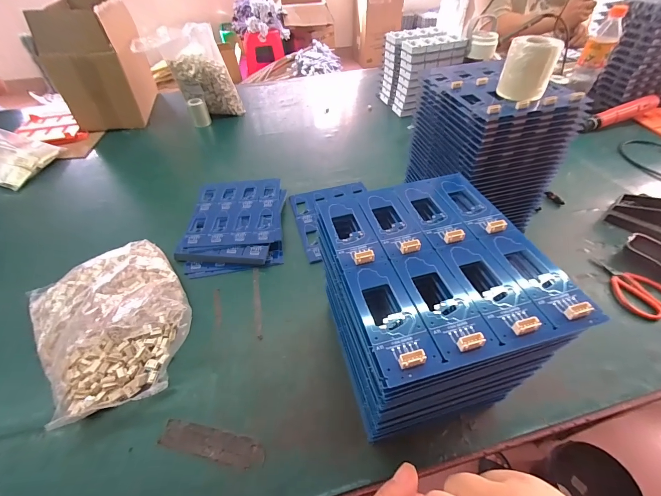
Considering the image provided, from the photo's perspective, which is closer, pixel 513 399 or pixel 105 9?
pixel 513 399

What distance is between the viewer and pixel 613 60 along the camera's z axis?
841mm

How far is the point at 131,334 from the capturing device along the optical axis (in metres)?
0.424

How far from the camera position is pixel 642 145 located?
0.729m

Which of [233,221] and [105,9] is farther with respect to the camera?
[105,9]

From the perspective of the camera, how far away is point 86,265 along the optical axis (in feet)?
1.514

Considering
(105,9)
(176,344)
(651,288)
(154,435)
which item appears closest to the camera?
(154,435)

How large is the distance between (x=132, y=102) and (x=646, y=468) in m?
1.751

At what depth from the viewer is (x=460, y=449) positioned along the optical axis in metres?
0.343

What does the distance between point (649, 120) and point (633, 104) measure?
0.081 metres

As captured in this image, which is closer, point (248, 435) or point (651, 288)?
point (248, 435)

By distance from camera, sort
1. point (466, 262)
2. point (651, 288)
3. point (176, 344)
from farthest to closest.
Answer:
point (651, 288) > point (176, 344) > point (466, 262)

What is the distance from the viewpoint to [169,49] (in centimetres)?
74.3

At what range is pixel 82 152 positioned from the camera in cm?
78.6

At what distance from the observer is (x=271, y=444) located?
1.153 feet

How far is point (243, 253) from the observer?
20.43 inches

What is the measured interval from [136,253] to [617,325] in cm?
71.8

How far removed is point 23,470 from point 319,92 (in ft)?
3.436

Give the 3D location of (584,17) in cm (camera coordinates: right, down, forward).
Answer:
(88.8, -80.5, 107.5)

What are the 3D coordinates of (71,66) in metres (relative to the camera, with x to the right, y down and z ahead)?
(-0.623, -0.438, 0.741)

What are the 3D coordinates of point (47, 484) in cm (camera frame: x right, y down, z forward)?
(-30.9, 25.8, 33.6)

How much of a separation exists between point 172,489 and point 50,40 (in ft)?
3.076

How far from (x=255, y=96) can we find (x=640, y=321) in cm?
104.1
